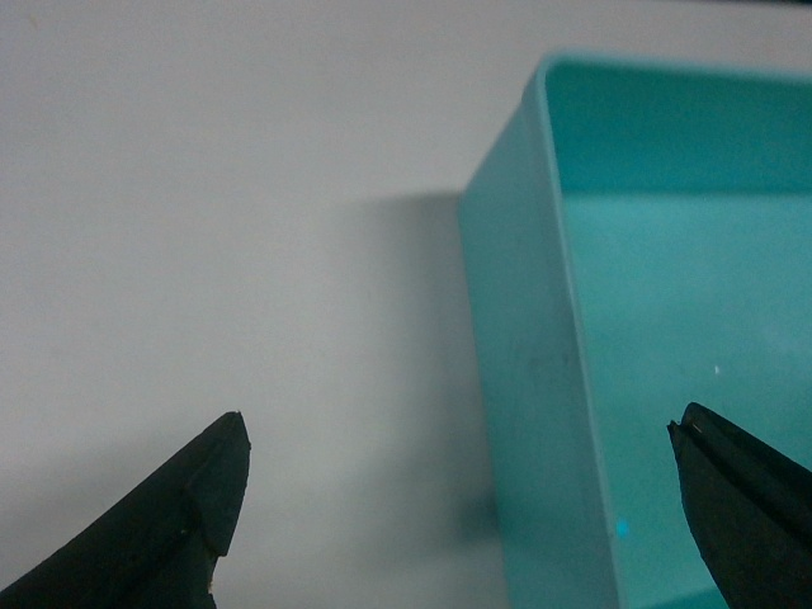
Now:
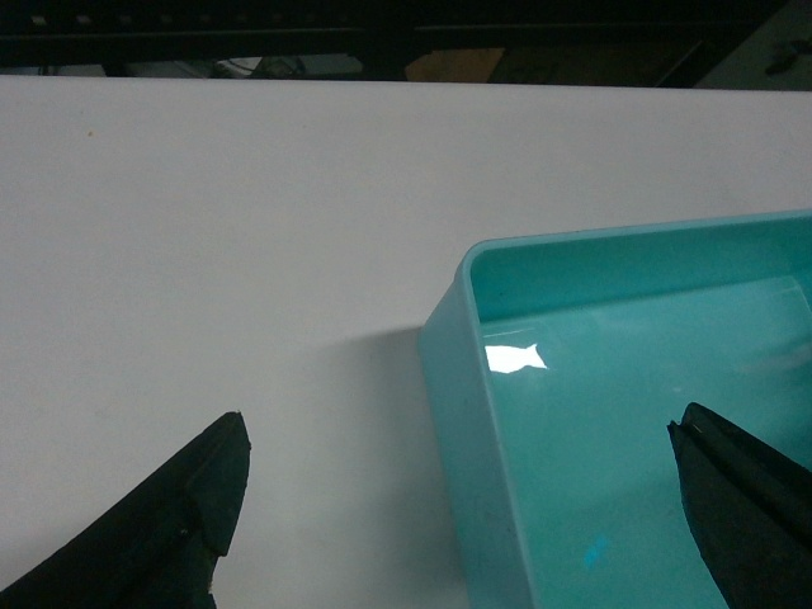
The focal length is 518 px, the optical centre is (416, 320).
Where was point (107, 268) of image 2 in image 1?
[67, 191]
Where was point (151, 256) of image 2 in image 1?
[119, 179]
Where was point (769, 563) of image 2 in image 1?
on the gripper
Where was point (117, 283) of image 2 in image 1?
[80, 209]
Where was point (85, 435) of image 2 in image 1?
[48, 380]
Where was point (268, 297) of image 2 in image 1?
[255, 229]
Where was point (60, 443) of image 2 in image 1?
[19, 388]
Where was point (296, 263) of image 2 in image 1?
[286, 191]
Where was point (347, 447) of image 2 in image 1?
[343, 396]
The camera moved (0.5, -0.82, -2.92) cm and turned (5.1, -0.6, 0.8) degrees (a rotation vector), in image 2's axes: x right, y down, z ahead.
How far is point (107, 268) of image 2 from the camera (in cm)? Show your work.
Same point in image 1: (67, 191)
Lens distortion: small
With the camera's turn undone = (67, 191) rotated by (-5.1, 0.6, -0.8) degrees = (79, 244)
Shift in x = 79 − 107 = -28 px
Pixels from centre = 79 − 416 = -337 px
Depth = (focal length × move right − pixels from centre × move ahead) ÷ shift = (518 × 0.5 − (-337) × (-2.92)) ÷ (-28) = (259 − 984.04) ÷ (-28) = -725.04 ÷ (-28) = 25.9 cm
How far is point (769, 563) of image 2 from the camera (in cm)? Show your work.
Same point in image 1: it moves with the camera, so can't triangulate
Depth ≈ 7.6 cm
